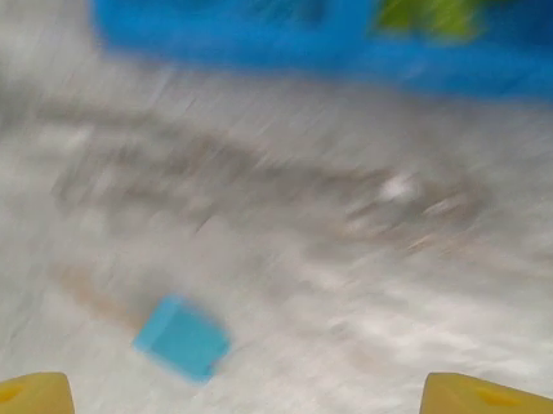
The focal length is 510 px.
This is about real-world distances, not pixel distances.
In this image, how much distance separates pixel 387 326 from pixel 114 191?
0.636 feet

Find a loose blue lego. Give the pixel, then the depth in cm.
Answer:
(183, 337), 26.8 cm

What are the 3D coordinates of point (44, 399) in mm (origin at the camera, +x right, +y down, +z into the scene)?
(-38, 31, 79)

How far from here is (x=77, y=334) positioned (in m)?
0.300

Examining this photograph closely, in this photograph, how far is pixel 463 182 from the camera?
13.56 inches

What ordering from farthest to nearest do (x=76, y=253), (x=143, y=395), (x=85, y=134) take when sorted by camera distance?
1. (x=85, y=134)
2. (x=76, y=253)
3. (x=143, y=395)

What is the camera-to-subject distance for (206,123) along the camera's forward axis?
34.5 cm

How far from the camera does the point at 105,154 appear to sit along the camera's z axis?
13.13 inches

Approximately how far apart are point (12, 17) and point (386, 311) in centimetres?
33.6

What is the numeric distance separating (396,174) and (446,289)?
0.080m

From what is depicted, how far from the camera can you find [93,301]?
0.306 m

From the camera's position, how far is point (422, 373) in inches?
12.13

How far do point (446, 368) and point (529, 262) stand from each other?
8.8 centimetres

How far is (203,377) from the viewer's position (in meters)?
0.286

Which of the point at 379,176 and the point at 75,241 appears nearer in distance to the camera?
the point at 75,241

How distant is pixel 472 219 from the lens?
33.8cm

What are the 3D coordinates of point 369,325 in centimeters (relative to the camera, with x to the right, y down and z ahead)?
(5.6, 7.3, 31.4)

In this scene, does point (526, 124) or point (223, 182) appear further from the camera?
point (526, 124)
